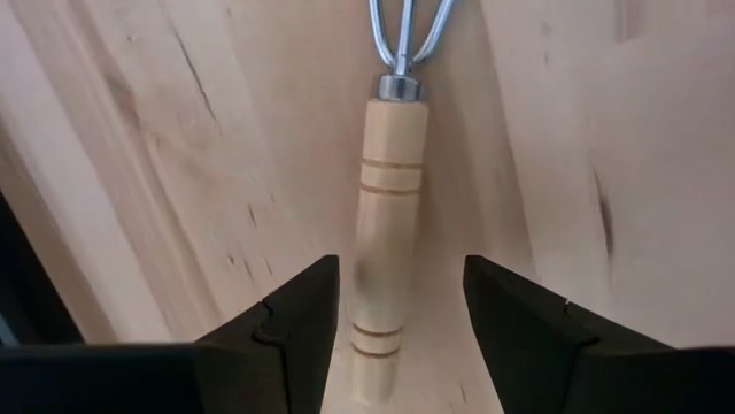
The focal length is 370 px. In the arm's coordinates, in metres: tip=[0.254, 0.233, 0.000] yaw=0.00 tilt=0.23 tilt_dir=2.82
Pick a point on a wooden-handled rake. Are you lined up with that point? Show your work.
Wooden-handled rake: pixel (391, 173)
Where the gripper would land: (404, 275)
Gap right in the picture ≈ -0.005 m
Gap up in the picture ≈ 0.030 m
Picture right, in the arm's axes = (cos(yaw), sin(yaw)) = (cos(0.00), sin(0.00)) = (1.000, 0.000)
Picture up, in the arm's axes = (-sin(yaw), cos(yaw)) = (0.000, 1.000)
Move = gap right * picture right + gap up * picture up = -0.005 * (1.000, 0.000) + 0.030 * (0.000, 1.000) = (-0.005, 0.030) m
New position = tip + move = (0.254, 0.233) + (-0.005, 0.030) = (0.249, 0.263) m
Distance to move = sqrt((-0.005)^2 + 0.030^2) = 0.030 m
Lined up (within 0.02 m)? 0.030 >= 0.02, so no
